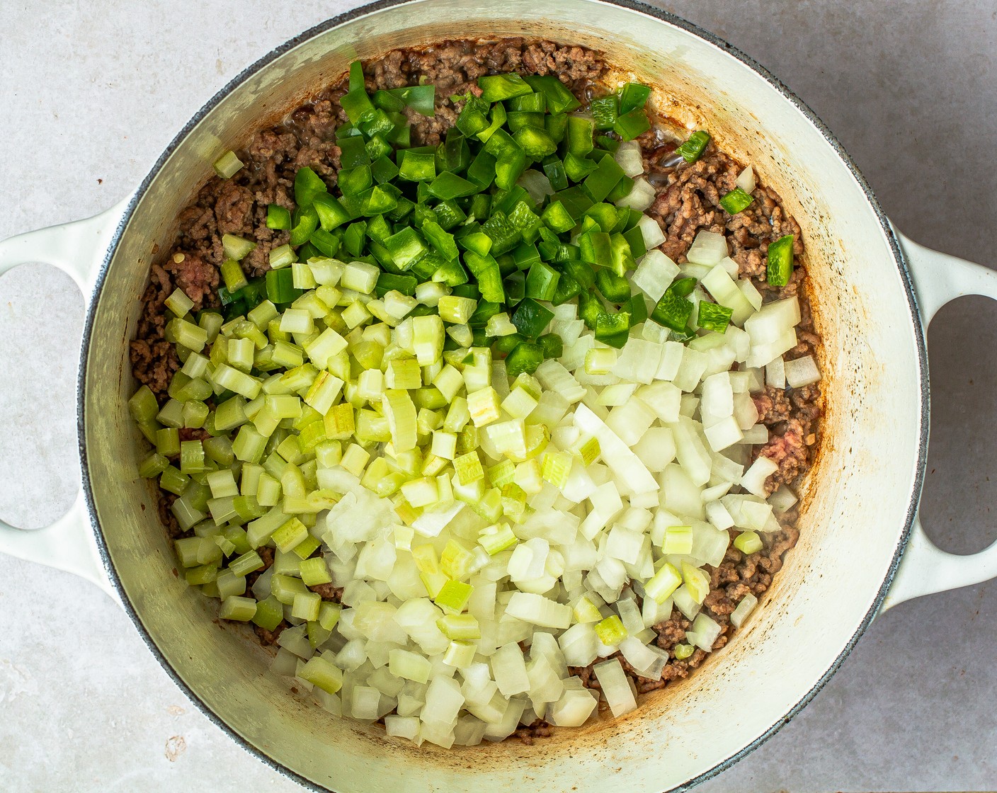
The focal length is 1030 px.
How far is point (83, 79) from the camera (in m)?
0.363
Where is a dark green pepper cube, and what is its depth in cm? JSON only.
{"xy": [554, 93], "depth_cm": 33.4}
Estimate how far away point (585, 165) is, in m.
0.331
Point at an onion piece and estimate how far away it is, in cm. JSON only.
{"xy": [615, 687], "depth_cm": 33.9}
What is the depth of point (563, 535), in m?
0.334
